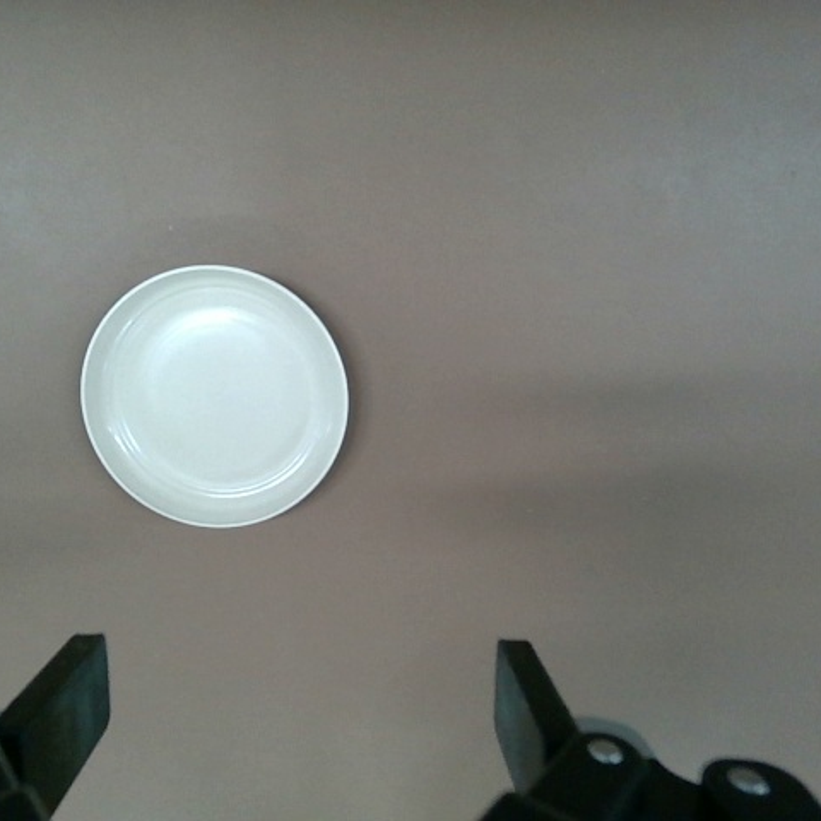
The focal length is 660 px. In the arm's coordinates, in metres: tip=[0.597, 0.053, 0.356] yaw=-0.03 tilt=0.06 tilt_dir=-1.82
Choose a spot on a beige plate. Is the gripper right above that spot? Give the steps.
Beige plate: pixel (212, 395)
Where the gripper would land: (338, 413)
Error right in the image ≈ -0.097 m
Error up in the image ≈ 0.011 m
Image right, in the arm's axes = (cos(yaw), sin(yaw)) = (cos(-0.03), sin(-0.03)) = (1.000, -0.030)
Image up, in the arm's axes = (-sin(yaw), cos(yaw)) = (0.030, 1.000)
Move = error right × image right + error up × image up = -0.097 × (1.000, -0.030) + 0.011 × (0.030, 1.000) = (-0.097, 0.014) m
New position = tip + move = (0.597, 0.053) + (-0.097, 0.014) = (0.500, 0.067) m
Distance to move = √((-0.097)² + 0.014²) = 0.098 m
Lined up (within 0.02 m)? 0.098 ≥ 0.02, so no
